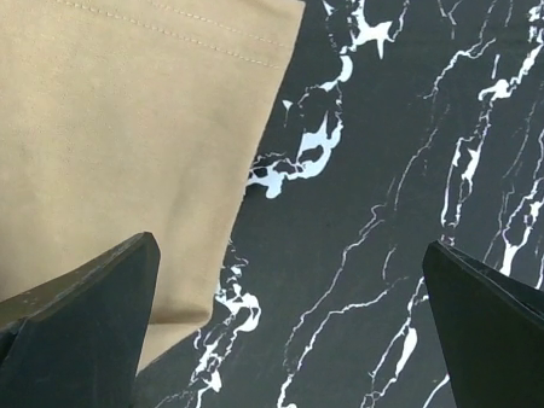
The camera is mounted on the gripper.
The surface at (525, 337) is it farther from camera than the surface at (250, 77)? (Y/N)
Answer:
N.
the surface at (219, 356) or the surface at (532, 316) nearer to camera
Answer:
The surface at (532, 316) is nearer the lens.
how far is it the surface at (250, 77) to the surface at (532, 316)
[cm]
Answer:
Close to 11.6 cm.
